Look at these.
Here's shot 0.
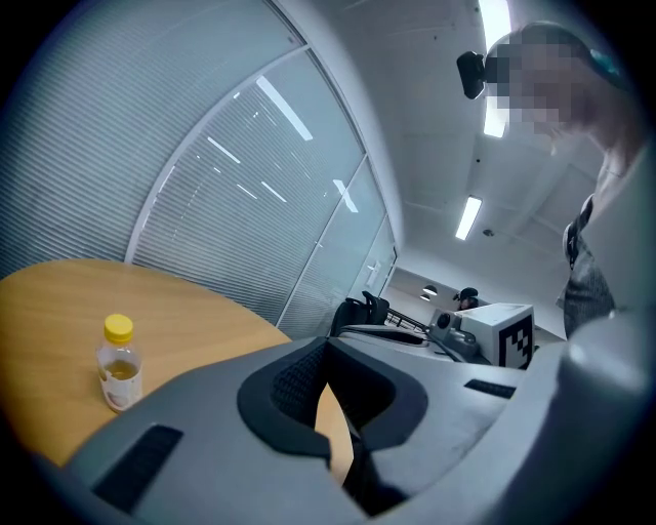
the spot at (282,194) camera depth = 36 inches
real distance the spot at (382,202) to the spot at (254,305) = 80 inches
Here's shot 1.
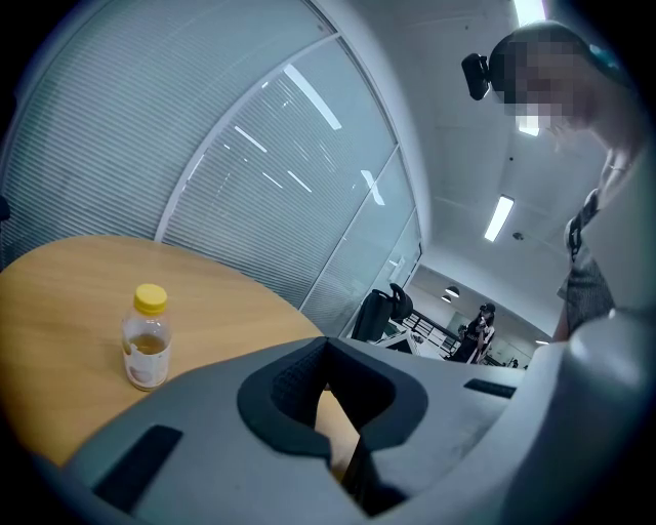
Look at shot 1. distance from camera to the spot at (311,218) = 41 inches
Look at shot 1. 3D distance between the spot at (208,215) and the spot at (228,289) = 15 inches
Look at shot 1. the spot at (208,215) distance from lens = 25 inches
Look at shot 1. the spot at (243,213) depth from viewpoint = 29 inches
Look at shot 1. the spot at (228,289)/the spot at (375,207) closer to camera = the spot at (228,289)
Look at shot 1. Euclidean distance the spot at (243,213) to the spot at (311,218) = 18 inches
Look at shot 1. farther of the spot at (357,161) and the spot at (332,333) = the spot at (332,333)
